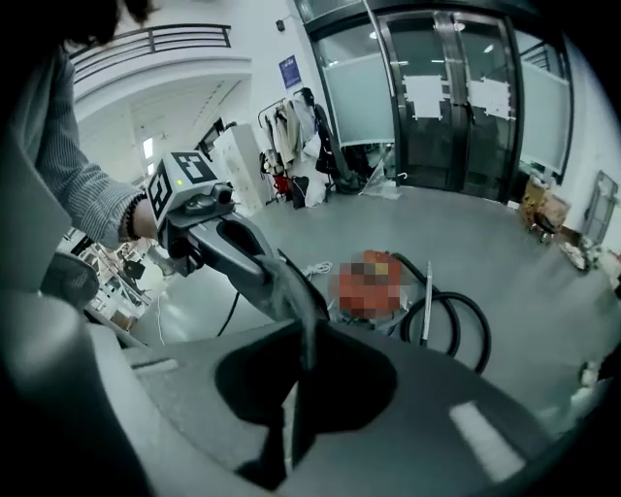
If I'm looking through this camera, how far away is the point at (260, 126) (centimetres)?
Around 198.7cm
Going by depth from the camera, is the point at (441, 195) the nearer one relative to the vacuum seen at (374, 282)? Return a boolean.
False
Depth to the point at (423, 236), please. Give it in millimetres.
Around 1097mm
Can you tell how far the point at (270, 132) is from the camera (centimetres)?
Around 192.9cm
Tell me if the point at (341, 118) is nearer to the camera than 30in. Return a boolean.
False
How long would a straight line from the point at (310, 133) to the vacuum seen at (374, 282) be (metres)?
Around 2.022m
